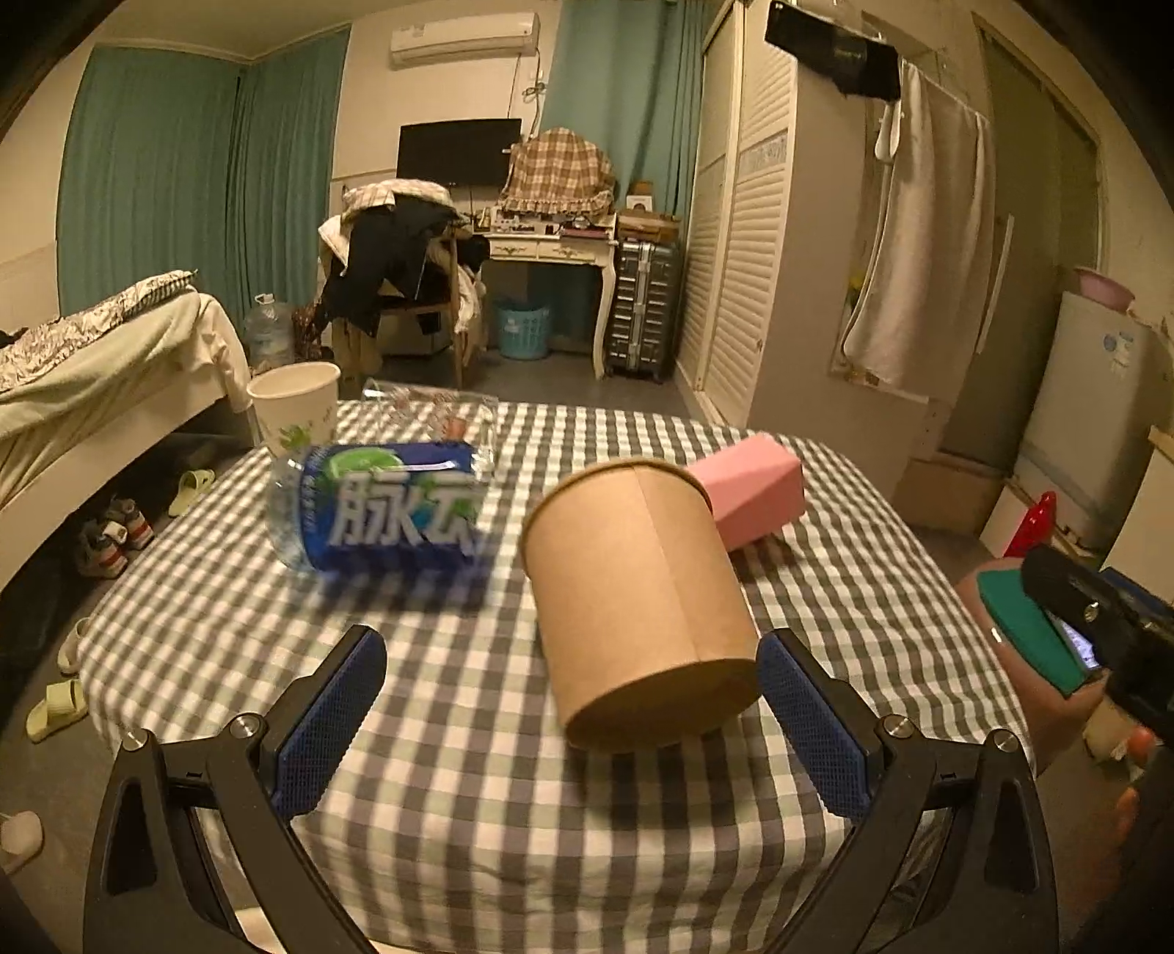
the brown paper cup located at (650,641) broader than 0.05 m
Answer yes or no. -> yes
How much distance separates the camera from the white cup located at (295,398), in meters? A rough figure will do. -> Roughly 0.25 m.
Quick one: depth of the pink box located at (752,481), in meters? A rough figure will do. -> That's 0.24 m.
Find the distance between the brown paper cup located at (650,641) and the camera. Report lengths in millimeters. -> About 122 mm.
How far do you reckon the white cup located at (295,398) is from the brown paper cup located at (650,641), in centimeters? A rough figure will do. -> The distance is about 26 cm.
